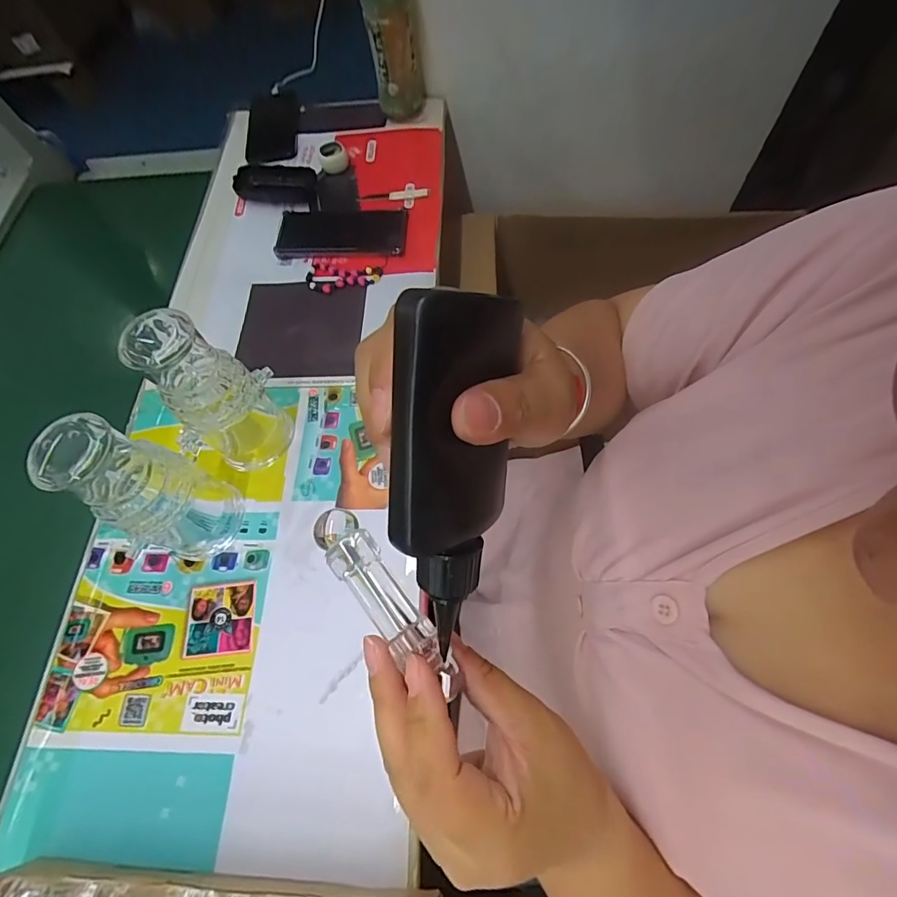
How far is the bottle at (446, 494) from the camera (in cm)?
17.2
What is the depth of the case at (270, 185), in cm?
63.9
